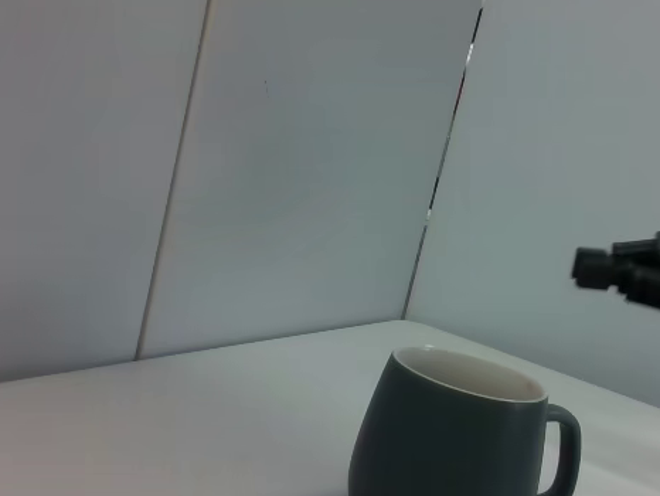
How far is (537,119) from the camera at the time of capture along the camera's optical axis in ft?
3.14

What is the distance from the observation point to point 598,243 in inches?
36.34

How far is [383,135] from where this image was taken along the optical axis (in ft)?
2.79

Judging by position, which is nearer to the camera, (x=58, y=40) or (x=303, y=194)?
(x=58, y=40)

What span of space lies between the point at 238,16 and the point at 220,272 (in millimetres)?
195

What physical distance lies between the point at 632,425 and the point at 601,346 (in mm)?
157

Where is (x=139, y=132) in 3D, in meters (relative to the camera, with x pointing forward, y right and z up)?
(0.567, -0.124, 0.075)

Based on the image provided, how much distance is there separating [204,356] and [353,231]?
227mm

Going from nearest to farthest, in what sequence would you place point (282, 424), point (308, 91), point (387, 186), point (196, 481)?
point (196, 481)
point (282, 424)
point (308, 91)
point (387, 186)

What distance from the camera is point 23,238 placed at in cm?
50.9

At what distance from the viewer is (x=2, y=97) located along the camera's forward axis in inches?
18.68

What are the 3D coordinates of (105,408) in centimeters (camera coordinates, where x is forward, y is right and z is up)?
(53.0, -13.7, -9.8)

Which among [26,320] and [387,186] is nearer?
[26,320]

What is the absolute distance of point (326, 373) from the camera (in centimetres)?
71.8

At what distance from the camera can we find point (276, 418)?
1.907 feet

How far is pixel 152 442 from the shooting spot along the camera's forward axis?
0.50 metres

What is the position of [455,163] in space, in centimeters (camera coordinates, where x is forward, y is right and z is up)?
(100.4, 14.6, 9.8)

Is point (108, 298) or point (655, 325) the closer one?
point (108, 298)

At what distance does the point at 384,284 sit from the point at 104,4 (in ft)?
1.64

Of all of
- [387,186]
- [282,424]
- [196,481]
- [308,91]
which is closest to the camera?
[196,481]

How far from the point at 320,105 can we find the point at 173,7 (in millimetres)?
202

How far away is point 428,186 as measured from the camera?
972 mm

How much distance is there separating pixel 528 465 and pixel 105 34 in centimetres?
34.5
